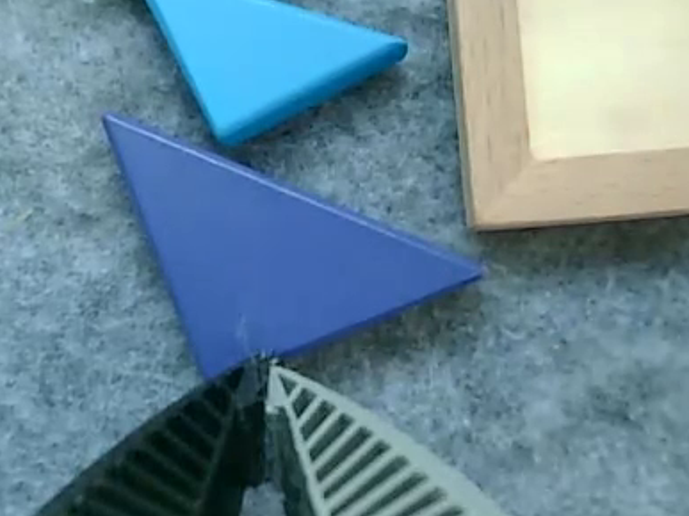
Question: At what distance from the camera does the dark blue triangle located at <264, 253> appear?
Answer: 12.4 centimetres.

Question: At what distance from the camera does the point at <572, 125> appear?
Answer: 13.1 centimetres.

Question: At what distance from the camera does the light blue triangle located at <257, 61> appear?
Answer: 12.7 centimetres.

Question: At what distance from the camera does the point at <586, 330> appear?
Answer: 13.1 centimetres.

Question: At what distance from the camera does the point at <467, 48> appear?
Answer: 12.6 centimetres.

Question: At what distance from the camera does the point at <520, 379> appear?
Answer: 13.0 centimetres.

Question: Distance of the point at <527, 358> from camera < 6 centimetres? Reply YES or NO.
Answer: NO.

